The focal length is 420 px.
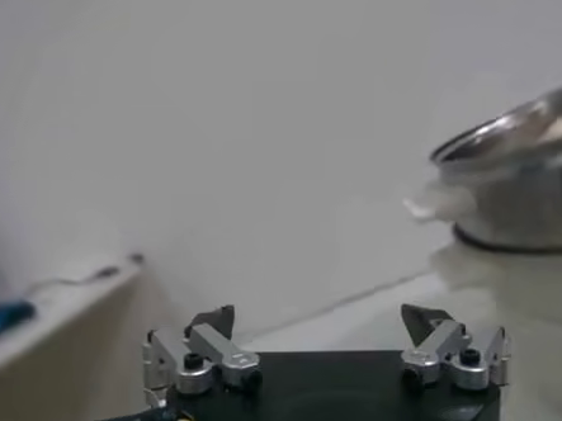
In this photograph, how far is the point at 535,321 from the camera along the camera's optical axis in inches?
11.83

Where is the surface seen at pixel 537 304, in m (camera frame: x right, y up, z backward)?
(0.185, -0.068, -0.290)

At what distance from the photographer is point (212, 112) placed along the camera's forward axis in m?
0.688

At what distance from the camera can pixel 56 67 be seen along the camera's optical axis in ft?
2.311

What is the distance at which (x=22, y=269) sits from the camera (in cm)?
78.3

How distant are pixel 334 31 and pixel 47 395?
851mm

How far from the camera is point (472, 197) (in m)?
0.295

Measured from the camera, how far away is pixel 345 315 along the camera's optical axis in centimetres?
67.0

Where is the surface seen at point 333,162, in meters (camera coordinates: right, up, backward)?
(0.086, 0.077, -0.680)

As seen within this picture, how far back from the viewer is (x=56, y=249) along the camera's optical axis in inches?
30.20

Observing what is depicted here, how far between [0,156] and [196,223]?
1.201 feet

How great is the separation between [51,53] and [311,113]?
0.442 metres

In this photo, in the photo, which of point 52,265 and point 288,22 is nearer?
point 288,22

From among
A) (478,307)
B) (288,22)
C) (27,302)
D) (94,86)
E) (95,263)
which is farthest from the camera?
(95,263)

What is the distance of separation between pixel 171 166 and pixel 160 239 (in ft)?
0.424

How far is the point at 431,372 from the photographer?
0.149 metres

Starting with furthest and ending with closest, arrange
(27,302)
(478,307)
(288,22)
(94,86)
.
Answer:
(94,86) > (288,22) > (27,302) > (478,307)

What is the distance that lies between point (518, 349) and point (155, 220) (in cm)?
58.3

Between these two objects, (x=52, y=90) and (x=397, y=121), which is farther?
(x=52, y=90)

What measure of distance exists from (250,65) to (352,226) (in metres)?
0.308

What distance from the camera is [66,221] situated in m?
0.755

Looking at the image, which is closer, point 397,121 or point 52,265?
point 397,121

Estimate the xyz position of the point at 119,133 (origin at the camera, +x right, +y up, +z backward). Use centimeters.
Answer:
(-27.1, 12.9, -71.4)
